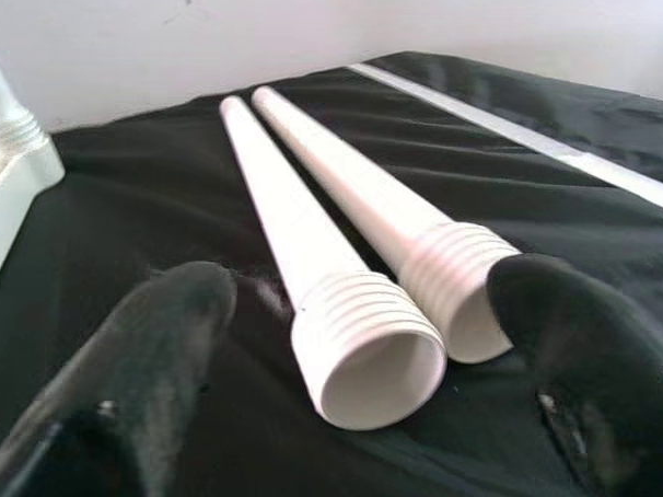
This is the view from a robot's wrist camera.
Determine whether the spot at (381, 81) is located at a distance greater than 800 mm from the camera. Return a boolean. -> False
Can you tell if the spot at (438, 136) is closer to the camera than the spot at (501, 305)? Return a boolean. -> False
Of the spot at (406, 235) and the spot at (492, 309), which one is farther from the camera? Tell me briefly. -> The spot at (406, 235), it's more distant.
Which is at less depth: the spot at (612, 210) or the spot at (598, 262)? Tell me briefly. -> The spot at (598, 262) is the nearer one.
